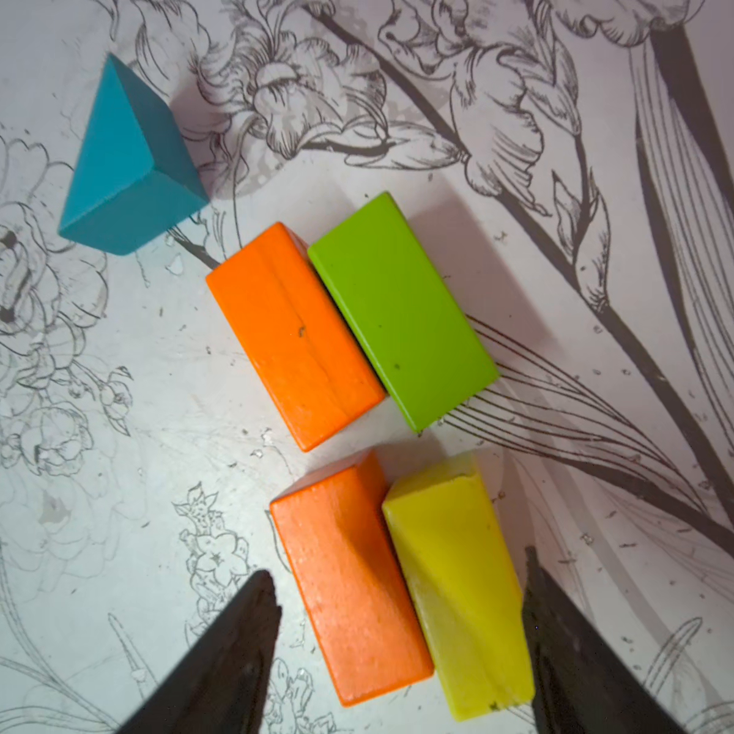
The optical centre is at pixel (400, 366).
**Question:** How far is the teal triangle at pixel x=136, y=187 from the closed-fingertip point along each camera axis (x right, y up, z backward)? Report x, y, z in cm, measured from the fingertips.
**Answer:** (-8.5, 10.3, -3.9)

